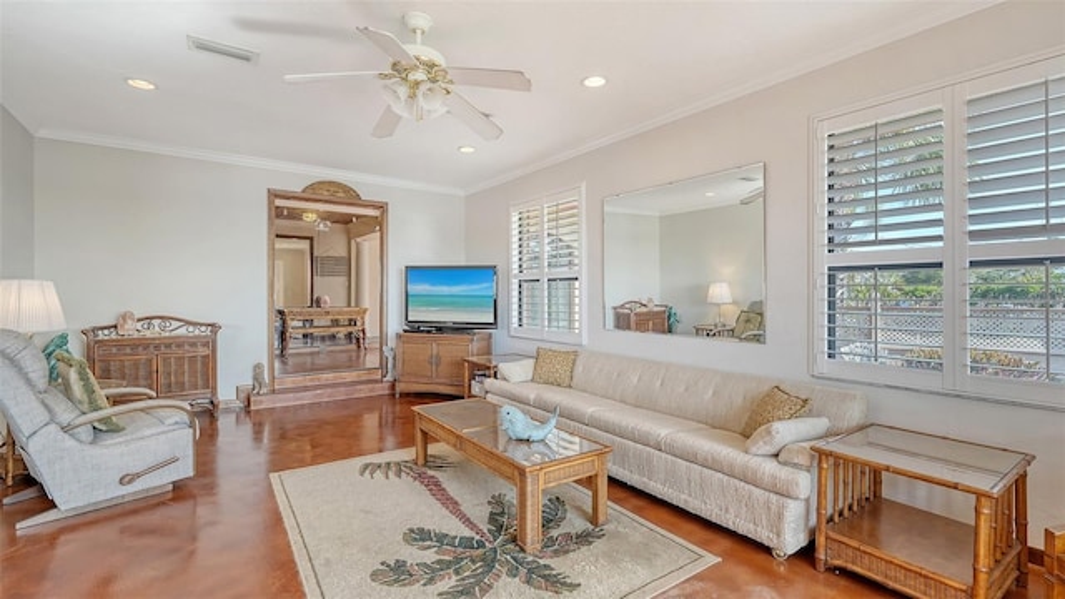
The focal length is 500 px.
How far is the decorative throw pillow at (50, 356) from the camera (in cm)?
359.4
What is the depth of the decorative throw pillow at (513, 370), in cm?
480.9
